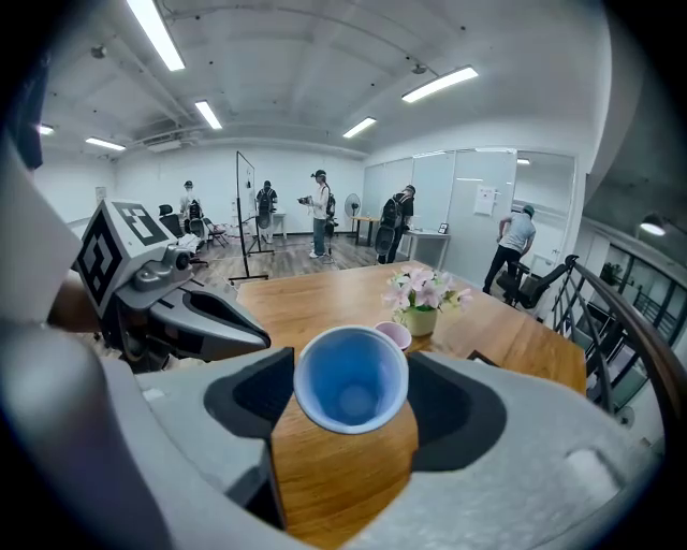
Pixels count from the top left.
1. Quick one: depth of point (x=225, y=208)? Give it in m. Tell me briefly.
It's 3.86 metres away.
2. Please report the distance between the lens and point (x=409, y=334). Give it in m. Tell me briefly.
0.30 metres, roughly.
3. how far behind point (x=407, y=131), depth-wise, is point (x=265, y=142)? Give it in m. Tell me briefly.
Roughly 0.48 metres farther from the camera.
